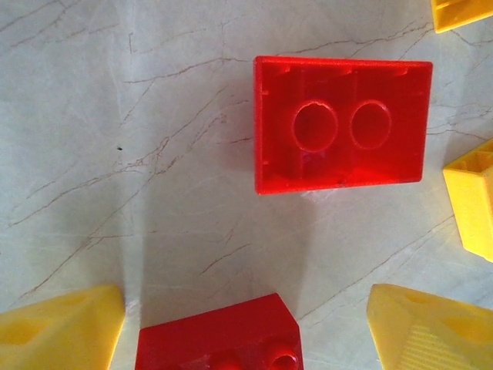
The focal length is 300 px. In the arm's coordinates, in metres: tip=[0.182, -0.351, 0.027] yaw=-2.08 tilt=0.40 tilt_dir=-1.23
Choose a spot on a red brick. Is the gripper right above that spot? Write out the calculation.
Red brick: pixel (219, 339)
Going straight down, the gripper lands at: (236, 285)
Offset right in the picture: about -0.009 m
Offset up in the picture: about -0.008 m
Picture right, in the arm's axes = (cos(yaw), sin(yaw)) = (cos(-2.08), sin(-2.08)) = (-0.487, -0.873)
Picture up, in the arm's axes = (-sin(yaw), cos(yaw)) = (0.873, -0.487)
Move = offset right * picture right + offset up * picture up = -0.009 * (-0.487, -0.873) + (-0.008) * (0.873, -0.487) = (-0.003, 0.012) m
Goal = tip + move = (0.182, -0.351) + (-0.003, 0.012) = (0.179, -0.339) m
Length of the move = sqrt((-0.003)^2 + 0.012^2) = 0.012 m
Lined up (within 0.02 m)? 0.012 < 0.02, so yes
